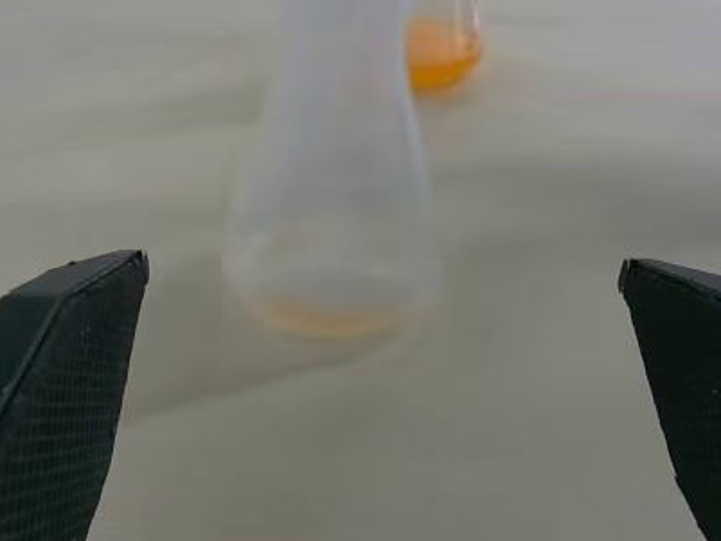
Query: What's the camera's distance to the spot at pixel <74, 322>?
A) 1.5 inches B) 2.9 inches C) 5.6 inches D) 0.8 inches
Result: B
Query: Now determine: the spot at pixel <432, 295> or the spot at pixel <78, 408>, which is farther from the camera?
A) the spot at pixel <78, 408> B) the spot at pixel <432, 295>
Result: B
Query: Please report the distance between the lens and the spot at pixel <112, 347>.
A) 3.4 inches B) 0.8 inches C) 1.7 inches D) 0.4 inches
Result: A
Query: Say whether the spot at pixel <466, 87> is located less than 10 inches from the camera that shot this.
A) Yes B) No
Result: B
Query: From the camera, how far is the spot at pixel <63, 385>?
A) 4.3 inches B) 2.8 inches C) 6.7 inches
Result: B
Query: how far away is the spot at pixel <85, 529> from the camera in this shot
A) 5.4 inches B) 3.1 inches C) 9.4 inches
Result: B
